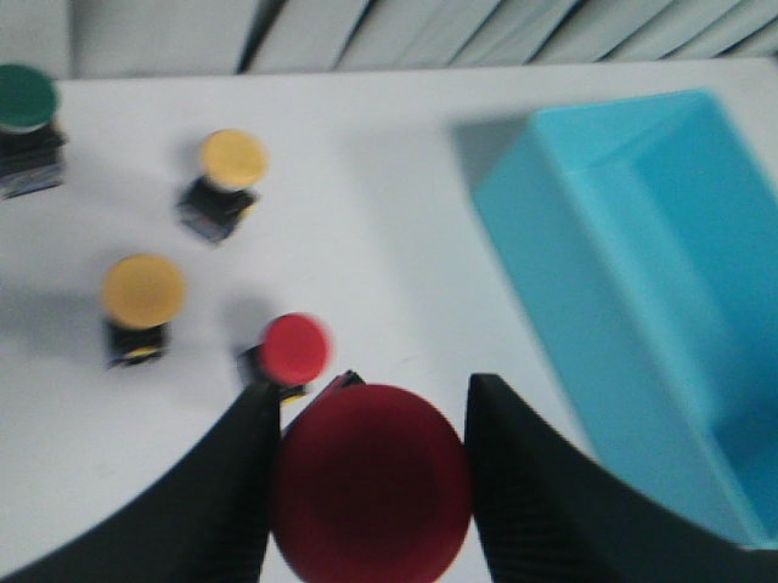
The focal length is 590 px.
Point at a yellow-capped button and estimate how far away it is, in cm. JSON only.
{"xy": [144, 286], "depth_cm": 29.7}
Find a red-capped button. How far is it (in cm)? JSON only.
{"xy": [293, 352], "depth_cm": 31.5}
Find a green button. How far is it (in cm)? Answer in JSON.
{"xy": [28, 97], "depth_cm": 31.7}
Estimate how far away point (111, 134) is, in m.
0.41
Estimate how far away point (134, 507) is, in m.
0.07
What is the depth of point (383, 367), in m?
0.42
